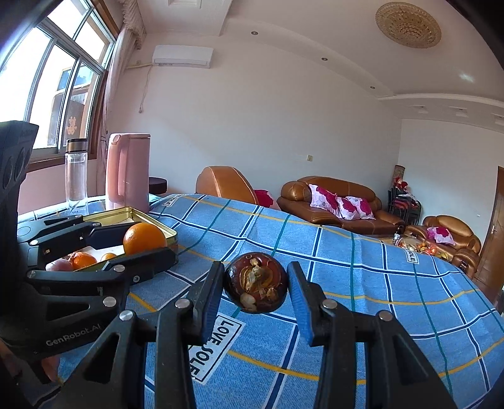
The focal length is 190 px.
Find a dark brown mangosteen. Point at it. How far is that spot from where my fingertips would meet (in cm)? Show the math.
Where the fingertips would meet: at (256, 269), depth ~ 12.9 cm
Dark brown mangosteen: at (255, 284), depth ~ 10.2 cm
Forward = object depth - fingertip depth = 10.2 - 12.9 = -2.7 cm
Right of the fingertips ~ 0.0 cm
Down from the fingertips ~ 0.1 cm
Straight-line distance = sqrt(forward**2 + right**2 + down**2) = sqrt((-2.7)**2 + 0.0**2 + 0.1**2) = 2.7 cm
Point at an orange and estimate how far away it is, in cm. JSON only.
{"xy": [144, 238], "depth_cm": 12.2}
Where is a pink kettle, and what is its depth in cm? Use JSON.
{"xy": [127, 171], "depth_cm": 39.3}
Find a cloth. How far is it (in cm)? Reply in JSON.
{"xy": [362, 283], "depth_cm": 29.1}
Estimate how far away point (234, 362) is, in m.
0.15
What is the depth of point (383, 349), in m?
0.04
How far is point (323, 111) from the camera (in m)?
2.63
